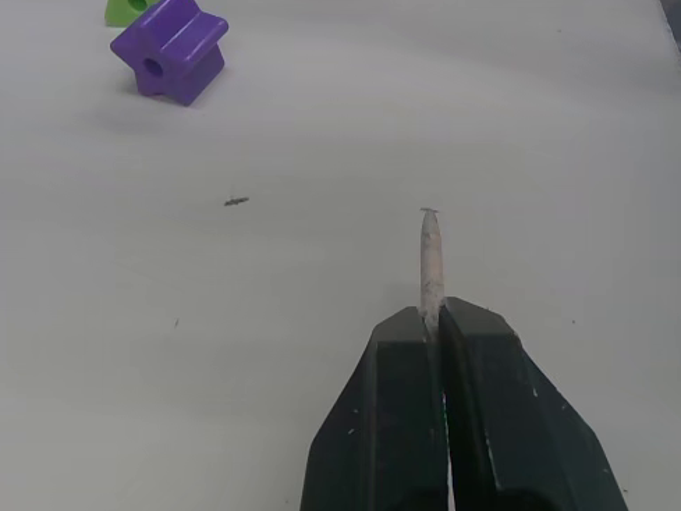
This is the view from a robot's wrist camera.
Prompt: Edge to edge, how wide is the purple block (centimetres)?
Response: 3.7

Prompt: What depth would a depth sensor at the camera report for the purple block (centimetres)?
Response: 19.0

